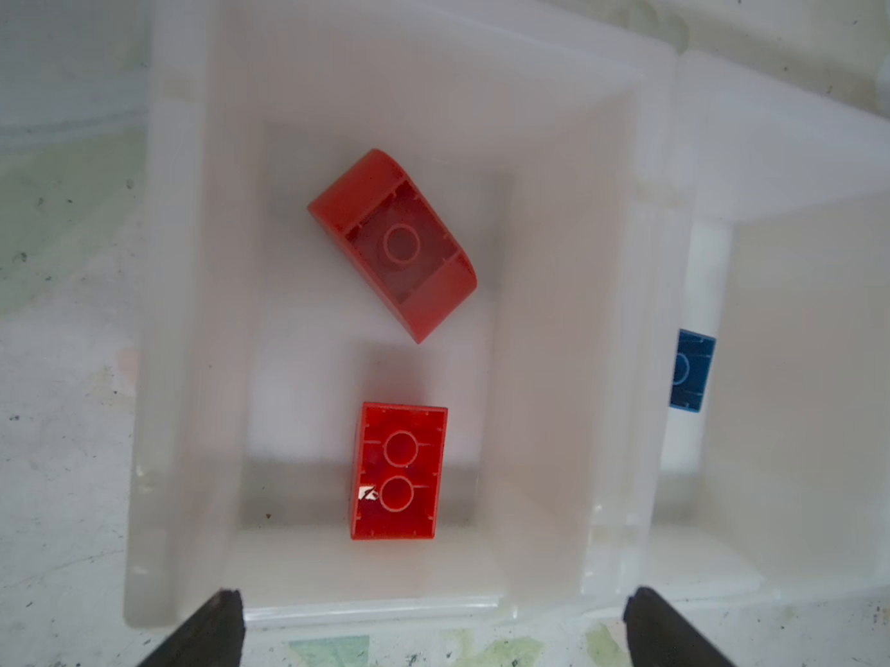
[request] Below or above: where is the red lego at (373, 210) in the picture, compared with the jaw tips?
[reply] Above.
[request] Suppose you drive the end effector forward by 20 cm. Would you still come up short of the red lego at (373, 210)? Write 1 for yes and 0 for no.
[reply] 0
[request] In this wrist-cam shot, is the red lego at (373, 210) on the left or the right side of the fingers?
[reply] Left.
